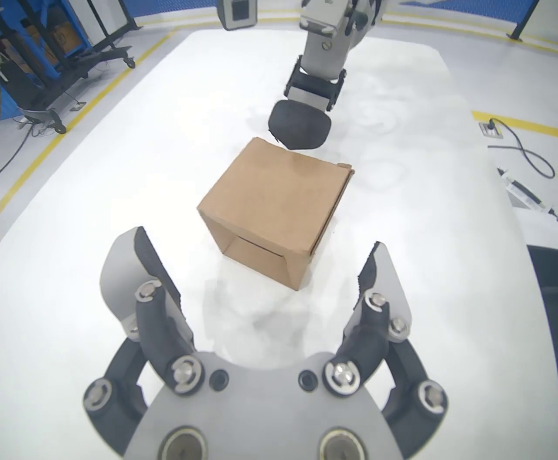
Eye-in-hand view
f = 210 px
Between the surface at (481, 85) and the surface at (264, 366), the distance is 228 cm.
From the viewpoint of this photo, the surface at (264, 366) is 16 cm away.
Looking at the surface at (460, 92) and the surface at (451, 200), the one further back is the surface at (460, 92).
